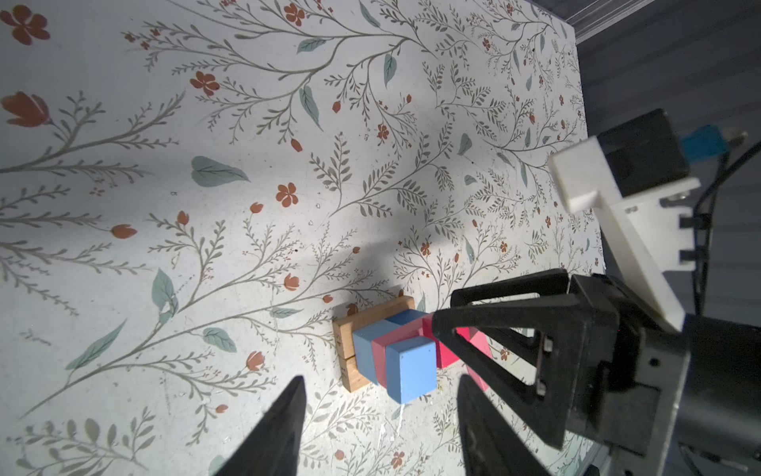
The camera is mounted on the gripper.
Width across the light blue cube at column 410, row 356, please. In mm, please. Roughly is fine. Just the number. 33
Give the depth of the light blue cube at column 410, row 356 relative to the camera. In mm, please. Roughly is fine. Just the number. 162
